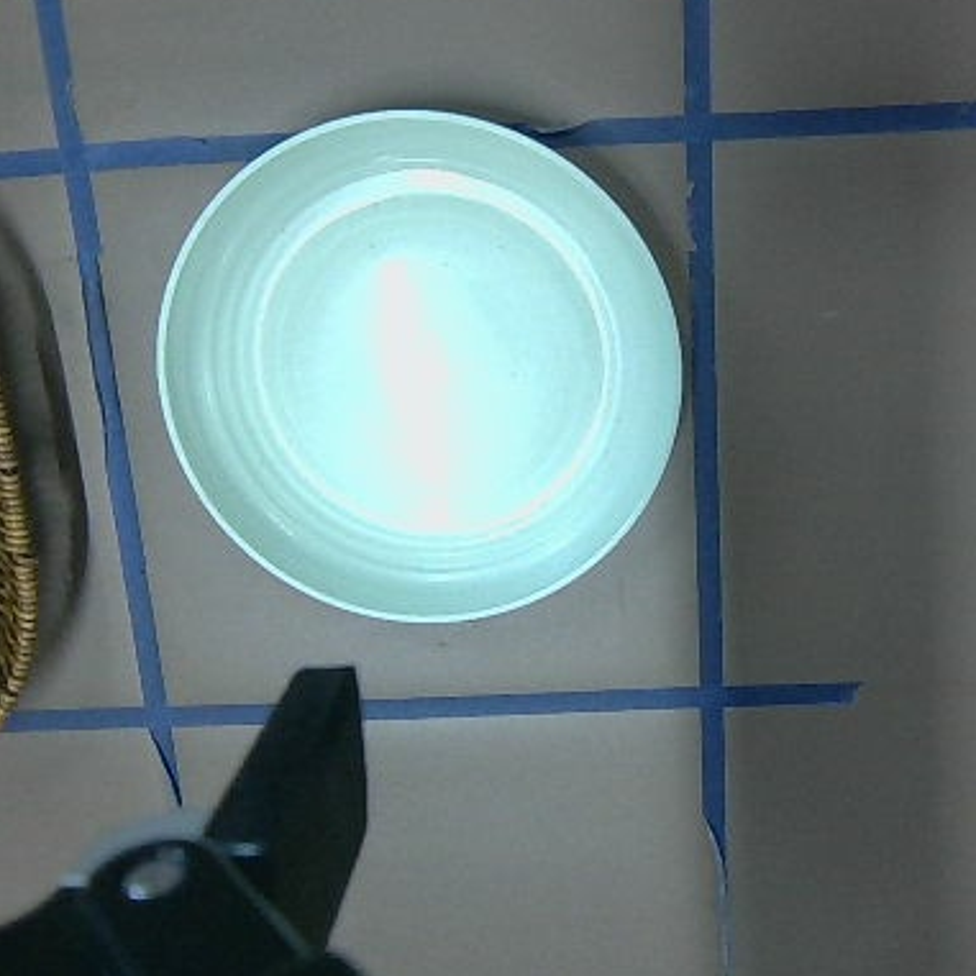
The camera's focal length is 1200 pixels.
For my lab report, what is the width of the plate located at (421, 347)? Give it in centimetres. 19.7 centimeters
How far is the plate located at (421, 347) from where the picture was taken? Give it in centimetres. 46.6 centimeters
